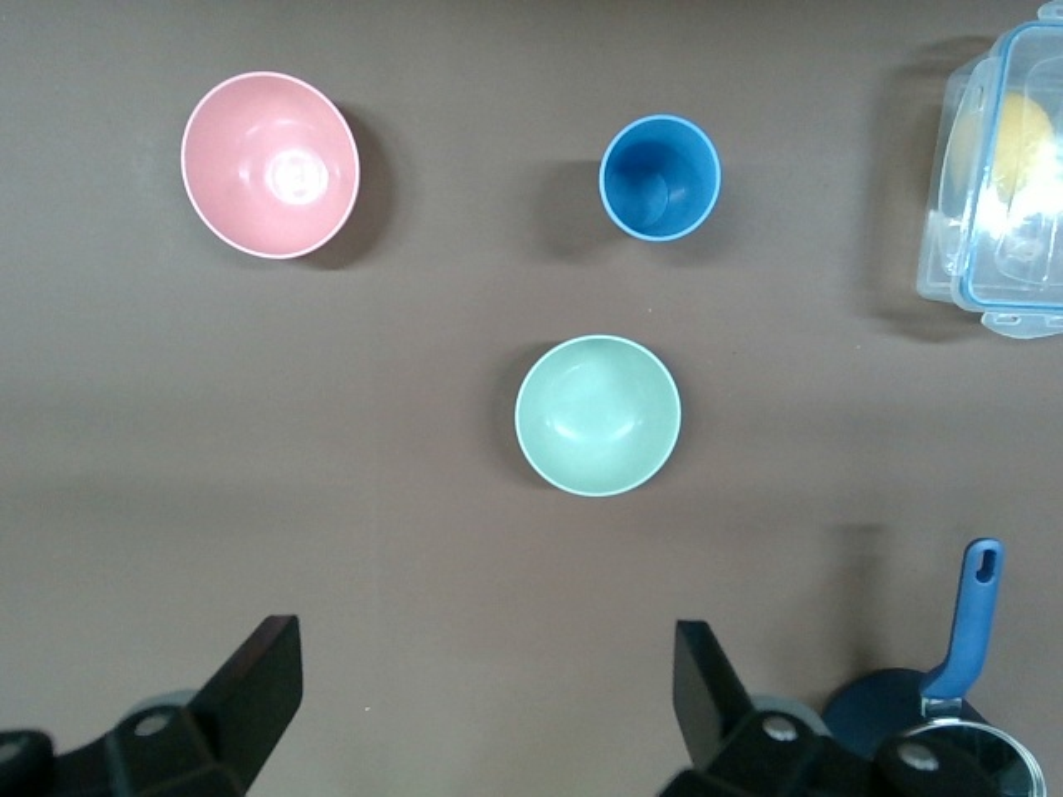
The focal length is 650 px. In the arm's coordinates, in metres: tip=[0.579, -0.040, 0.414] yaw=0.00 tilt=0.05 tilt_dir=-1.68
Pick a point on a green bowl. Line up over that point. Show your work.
Green bowl: at (595, 414)
Where the gripper would land: (521, 394)
Gap right in the image ≈ 0.065 m
Gap up in the image ≈ -0.021 m
Image right, in the arm's axes = (cos(yaw), sin(yaw)) = (cos(0.00), sin(0.00)) = (1.000, 0.000)
Image up, in the arm's axes = (-sin(yaw), cos(yaw)) = (0.000, 1.000)
Move = gap right × image right + gap up × image up = 0.065 × (1.000, 0.000) + (-0.021) × (0.000, 1.000) = (0.065, -0.021) m
New position = tip + move = (0.579, -0.040) + (0.065, -0.021) = (0.644, -0.061) m
Distance to move = √(0.065² + (-0.021)²) = 0.068 m
Lined up before the move (within 0.02 m)? 0.068 ≥ 0.02, so no
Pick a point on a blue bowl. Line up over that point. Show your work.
Blue bowl: at (661, 173)
Where the gripper would land: (521, 394)
Gap right in the image ≈ 0.117 m
Gap up in the image ≈ 0.181 m
Image right, in the arm's axes = (cos(yaw), sin(yaw)) = (cos(0.00), sin(0.00)) = (1.000, 0.000)
Image up, in the arm's axes = (-sin(yaw), cos(yaw)) = (0.000, 1.000)
Move = gap right × image right + gap up × image up = 0.117 × (1.000, 0.000) + 0.181 × (0.000, 1.000) = (0.117, 0.181) m
New position = tip + move = (0.579, -0.040) + (0.117, 0.181) = (0.696, 0.141) m
Distance to move = √(0.117² + 0.181²) = 0.216 m
Lined up before the move (within 0.02 m)? 0.216 ≥ 0.02, so no
